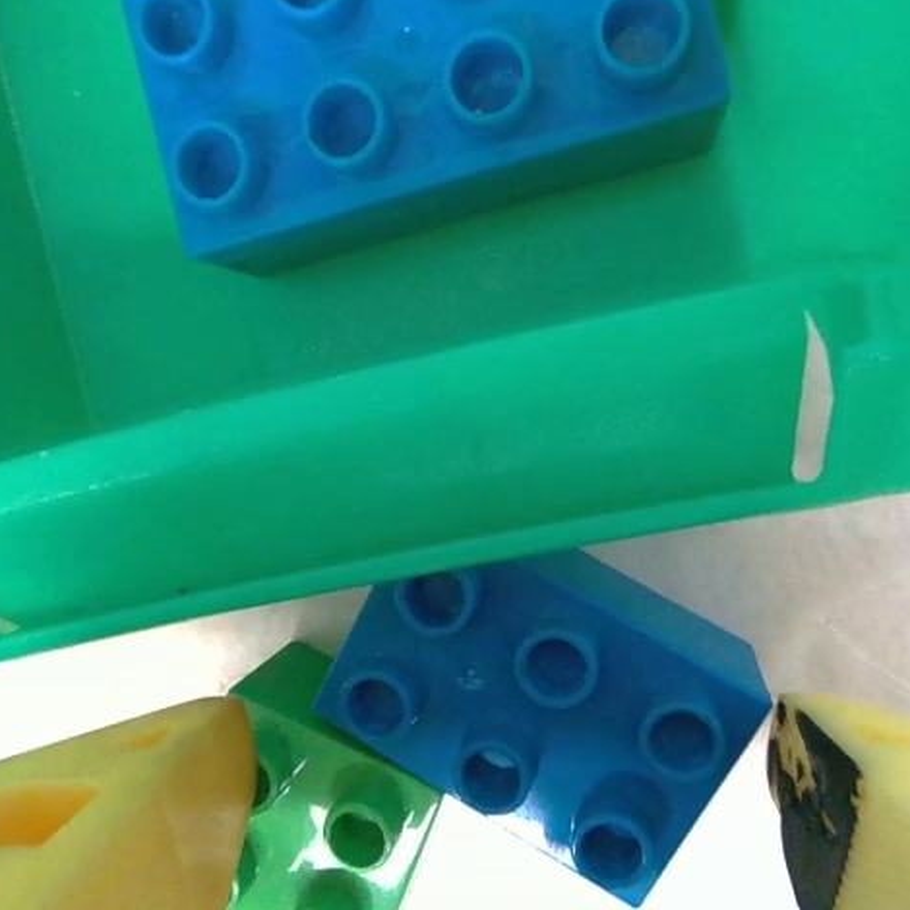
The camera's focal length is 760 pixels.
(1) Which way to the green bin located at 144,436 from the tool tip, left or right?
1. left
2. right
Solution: 1
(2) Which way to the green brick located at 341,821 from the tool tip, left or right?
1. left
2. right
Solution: 1
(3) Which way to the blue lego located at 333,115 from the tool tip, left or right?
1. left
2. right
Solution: 1
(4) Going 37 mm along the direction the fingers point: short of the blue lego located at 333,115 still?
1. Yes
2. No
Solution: 2
